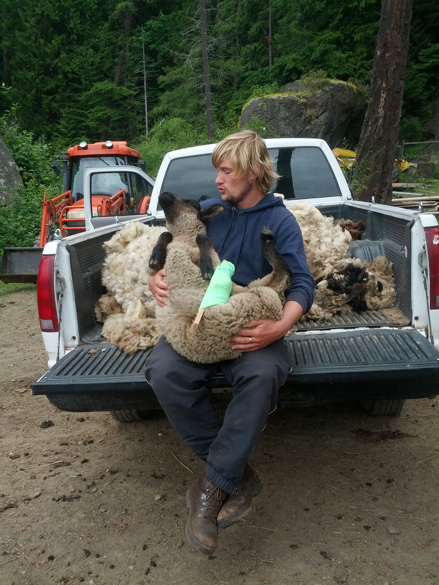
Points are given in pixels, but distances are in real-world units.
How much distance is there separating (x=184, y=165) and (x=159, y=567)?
3624mm

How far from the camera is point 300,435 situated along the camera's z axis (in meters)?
3.47

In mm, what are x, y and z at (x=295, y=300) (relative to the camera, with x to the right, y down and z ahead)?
(379, 40, 2414)

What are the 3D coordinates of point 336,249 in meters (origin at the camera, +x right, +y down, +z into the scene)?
(0.88, -0.32, 3.67)

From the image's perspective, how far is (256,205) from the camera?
269 centimetres

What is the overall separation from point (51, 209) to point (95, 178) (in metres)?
1.11

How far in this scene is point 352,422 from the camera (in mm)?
3615

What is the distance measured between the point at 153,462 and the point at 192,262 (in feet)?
4.85

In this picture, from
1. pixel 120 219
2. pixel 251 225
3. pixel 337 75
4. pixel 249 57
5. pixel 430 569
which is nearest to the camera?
pixel 430 569

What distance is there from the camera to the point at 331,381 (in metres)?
2.45

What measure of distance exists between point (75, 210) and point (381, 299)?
8.50 meters

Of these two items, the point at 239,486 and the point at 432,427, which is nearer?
the point at 239,486

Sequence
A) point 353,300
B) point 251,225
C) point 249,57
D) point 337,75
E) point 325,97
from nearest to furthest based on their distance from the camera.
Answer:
1. point 251,225
2. point 353,300
3. point 325,97
4. point 337,75
5. point 249,57

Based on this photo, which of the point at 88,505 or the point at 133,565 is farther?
the point at 88,505

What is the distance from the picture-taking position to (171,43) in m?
40.2

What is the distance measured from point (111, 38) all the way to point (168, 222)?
4165 cm

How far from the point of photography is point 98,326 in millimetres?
3225

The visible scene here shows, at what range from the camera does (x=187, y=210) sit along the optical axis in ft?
8.92

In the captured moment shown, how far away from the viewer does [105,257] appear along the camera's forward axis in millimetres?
3578

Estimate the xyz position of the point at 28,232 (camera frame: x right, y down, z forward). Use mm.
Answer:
(-4507, -1423, 11461)

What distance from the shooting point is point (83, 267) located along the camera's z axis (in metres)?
3.14

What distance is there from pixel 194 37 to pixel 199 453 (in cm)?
2617

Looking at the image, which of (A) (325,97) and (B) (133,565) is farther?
(A) (325,97)
